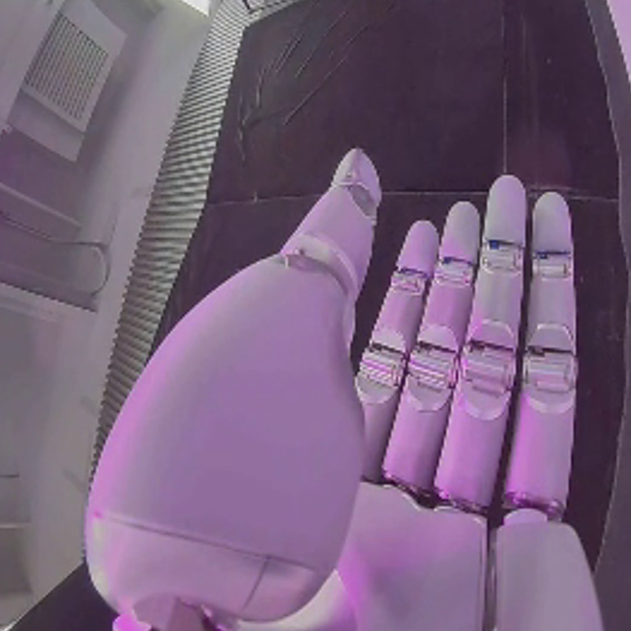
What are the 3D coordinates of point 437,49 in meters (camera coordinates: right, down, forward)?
(0.343, -0.590, 0.754)

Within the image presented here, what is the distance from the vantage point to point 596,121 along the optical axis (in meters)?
0.51

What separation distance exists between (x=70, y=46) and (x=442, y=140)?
1.96m

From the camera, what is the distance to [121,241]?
1.44 m

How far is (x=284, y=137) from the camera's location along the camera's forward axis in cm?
99.3

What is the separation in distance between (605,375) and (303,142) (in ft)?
2.99

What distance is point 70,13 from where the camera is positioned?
120.2 cm

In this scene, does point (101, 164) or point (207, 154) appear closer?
point (207, 154)

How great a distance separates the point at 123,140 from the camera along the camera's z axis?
5.098 ft

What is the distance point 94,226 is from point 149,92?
70.8 cm

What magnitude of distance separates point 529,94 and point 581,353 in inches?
19.11

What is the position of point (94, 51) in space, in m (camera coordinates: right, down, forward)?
(-1.291, -1.209, 1.398)

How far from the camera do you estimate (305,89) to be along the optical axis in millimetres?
985

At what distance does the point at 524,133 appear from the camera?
602mm

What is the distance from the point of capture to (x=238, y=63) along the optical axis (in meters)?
1.24

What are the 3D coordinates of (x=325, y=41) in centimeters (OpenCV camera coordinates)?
(3.4, -76.5, 98.7)

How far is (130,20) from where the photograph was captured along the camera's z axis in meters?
1.54

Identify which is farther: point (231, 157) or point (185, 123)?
point (185, 123)

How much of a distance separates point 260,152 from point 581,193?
3.064ft

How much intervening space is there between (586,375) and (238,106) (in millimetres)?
1295

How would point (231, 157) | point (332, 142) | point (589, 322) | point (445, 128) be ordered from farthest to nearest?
point (231, 157) > point (332, 142) > point (445, 128) > point (589, 322)

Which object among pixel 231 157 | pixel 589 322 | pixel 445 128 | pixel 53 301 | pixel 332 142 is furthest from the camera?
pixel 53 301

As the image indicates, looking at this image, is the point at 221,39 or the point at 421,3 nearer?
the point at 421,3
